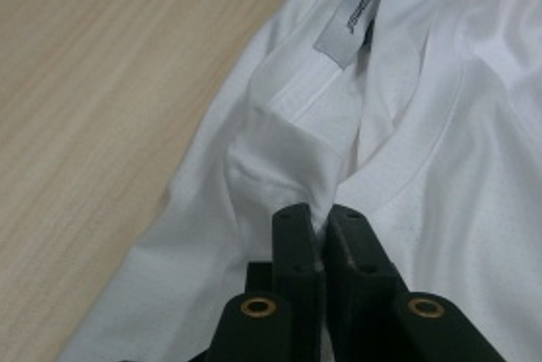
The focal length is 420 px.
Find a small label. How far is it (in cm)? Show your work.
Location: (342, 39)
Endpoints: (338, 7), (369, 27)
Span in the image = √((369 - 338)² + (27 - 7)²) = 37 px
True span ≈ 1.5 cm
Distance from the camera = focal length · true span / span in the image = 420 · 1.5 / 37 = 17.0 cm
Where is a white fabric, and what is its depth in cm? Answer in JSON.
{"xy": [496, 129], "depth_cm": 16.6}
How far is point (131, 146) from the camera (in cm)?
15.0
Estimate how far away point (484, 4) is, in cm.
18.9
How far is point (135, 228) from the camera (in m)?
0.14
